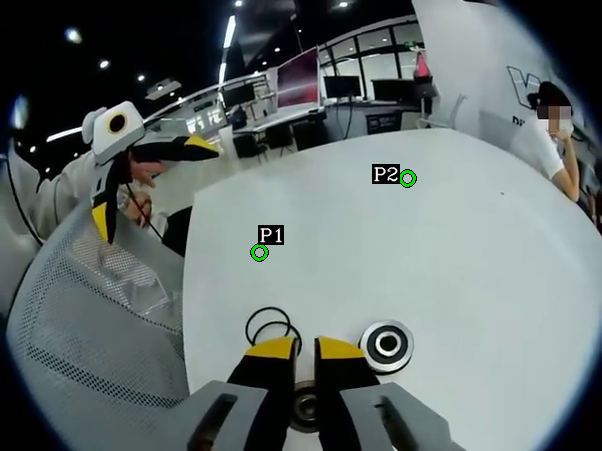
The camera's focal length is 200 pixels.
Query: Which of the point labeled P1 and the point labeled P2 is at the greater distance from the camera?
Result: My answer is the point labeled P2.
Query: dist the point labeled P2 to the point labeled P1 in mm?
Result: 301 millimetres
